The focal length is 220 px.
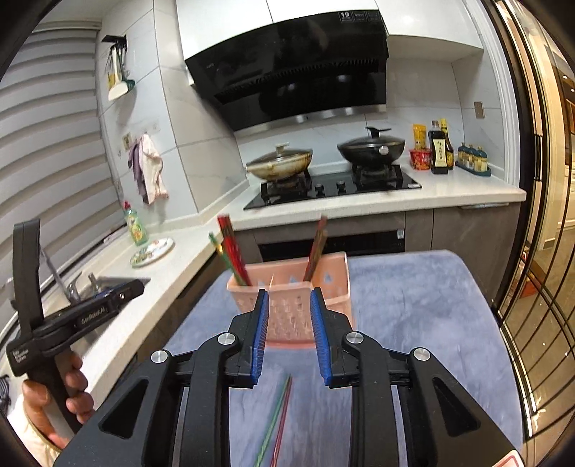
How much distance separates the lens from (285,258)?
0.925m

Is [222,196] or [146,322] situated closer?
[146,322]

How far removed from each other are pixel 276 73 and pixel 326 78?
0.254 m

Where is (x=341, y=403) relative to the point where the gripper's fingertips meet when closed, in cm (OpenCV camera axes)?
(7.4, 19.6, 12.1)

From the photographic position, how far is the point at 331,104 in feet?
3.270

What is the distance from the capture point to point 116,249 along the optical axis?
0.851m

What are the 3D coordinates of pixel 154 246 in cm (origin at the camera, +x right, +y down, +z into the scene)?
(-54.8, 2.1, 79.0)

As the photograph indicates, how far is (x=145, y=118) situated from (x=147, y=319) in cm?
82.7

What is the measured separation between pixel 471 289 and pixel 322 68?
3.368ft

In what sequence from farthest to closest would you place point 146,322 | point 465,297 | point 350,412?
1. point 146,322
2. point 465,297
3. point 350,412

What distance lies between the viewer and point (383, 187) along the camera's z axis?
32.38 inches

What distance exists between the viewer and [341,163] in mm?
1216

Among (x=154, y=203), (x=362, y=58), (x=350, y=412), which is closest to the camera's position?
(x=350, y=412)

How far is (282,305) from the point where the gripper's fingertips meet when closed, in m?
0.203

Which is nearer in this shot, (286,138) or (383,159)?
(383,159)

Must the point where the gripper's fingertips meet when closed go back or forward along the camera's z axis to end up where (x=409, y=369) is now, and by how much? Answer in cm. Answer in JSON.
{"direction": "back", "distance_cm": 6.8}

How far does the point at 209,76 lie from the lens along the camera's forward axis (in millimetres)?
780

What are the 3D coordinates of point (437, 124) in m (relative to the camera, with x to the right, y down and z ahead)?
(0.710, -0.558, 0.781)

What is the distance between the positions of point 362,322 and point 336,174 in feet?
3.144

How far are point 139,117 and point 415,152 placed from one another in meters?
1.345

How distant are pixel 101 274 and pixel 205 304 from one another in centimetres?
63.9

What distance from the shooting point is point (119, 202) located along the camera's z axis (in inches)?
37.05

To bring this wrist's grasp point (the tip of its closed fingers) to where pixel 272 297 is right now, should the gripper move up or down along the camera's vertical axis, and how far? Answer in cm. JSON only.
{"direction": "down", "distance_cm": 4.5}

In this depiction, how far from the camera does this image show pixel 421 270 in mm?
449

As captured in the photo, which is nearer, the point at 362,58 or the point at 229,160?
the point at 362,58

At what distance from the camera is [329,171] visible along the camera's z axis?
4.048 feet

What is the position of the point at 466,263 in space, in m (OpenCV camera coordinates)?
(0.790, 0.100, 0.758)
